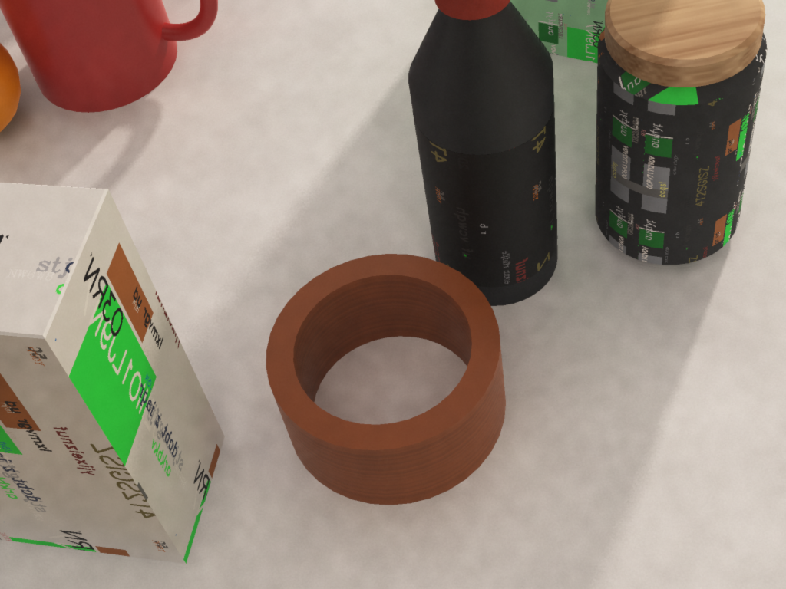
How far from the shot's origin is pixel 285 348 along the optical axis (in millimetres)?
513

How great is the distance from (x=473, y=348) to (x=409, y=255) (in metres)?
0.058

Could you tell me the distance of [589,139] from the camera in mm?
627

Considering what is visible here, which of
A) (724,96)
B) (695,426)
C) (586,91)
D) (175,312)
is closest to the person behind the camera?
(724,96)

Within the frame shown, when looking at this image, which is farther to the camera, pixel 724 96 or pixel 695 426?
pixel 695 426

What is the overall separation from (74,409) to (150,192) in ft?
0.826

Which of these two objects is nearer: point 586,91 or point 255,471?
point 255,471

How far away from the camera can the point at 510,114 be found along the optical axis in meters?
0.473

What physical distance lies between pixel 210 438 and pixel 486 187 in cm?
16.3

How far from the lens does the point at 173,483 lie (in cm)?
49.0

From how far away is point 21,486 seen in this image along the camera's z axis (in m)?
0.475

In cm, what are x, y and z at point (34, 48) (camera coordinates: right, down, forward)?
(-19.5, -13.4, 65.6)

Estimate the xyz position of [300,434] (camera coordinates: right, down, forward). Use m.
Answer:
(-0.038, 0.058, 0.496)

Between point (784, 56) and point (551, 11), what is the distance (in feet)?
0.419

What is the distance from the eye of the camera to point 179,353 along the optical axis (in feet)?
1.593

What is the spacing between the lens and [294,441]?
20.34 inches

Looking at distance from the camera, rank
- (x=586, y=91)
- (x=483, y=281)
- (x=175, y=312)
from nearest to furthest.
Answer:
(x=483, y=281)
(x=175, y=312)
(x=586, y=91)

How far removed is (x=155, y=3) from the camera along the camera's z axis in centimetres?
67.1

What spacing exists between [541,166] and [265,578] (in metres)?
0.208

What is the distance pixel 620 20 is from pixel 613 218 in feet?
0.348

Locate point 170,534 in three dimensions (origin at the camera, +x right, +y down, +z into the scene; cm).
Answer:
(-9.1, 9.8, 49.0)

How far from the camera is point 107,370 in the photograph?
1.382 feet
